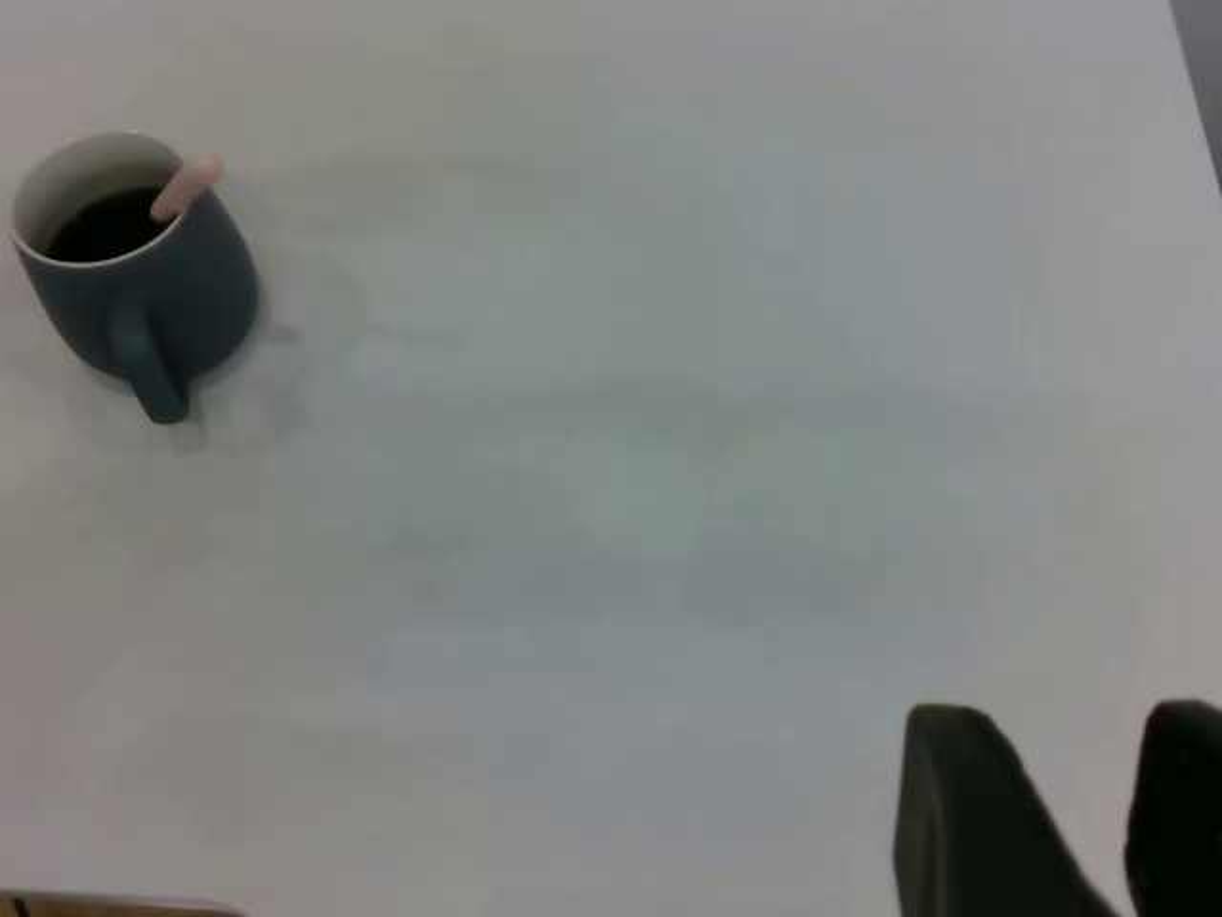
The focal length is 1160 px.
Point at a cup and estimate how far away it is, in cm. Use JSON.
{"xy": [182, 287], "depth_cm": 52.0}
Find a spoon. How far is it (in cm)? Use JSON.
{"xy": [186, 186], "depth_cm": 50.6}
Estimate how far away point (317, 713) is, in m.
0.477
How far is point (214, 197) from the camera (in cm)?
53.3
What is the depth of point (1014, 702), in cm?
48.7
